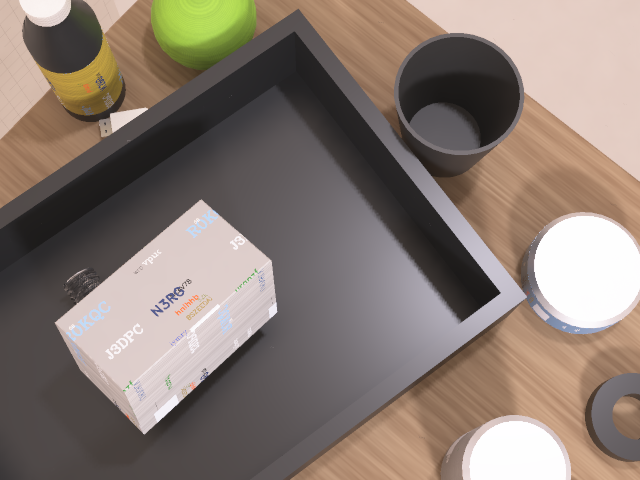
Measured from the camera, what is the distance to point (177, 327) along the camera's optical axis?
2.180ft

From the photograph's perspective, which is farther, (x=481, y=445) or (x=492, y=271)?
(x=492, y=271)

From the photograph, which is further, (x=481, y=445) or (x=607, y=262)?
(x=607, y=262)

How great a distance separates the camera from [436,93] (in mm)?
821

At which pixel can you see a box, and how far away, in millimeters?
(171, 315), 668 millimeters

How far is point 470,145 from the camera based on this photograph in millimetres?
827

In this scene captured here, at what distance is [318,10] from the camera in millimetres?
857

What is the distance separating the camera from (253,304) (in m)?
0.711

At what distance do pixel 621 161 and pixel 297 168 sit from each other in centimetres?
112.2

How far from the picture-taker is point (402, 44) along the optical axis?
0.851 meters

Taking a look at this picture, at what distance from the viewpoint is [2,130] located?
1566mm

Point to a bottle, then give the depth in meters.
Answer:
[74, 57], 0.724 meters

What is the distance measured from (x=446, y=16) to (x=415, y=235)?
44.93 inches

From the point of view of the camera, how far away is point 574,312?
0.764 metres

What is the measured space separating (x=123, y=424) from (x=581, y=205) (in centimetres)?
37.5

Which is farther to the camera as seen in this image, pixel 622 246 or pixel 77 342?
pixel 622 246

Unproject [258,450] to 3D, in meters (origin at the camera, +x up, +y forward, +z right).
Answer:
(-0.149, 0.771, -0.044)

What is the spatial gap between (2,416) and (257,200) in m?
0.241

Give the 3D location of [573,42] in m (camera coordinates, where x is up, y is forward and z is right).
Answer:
(0.339, 1.865, 0.435)
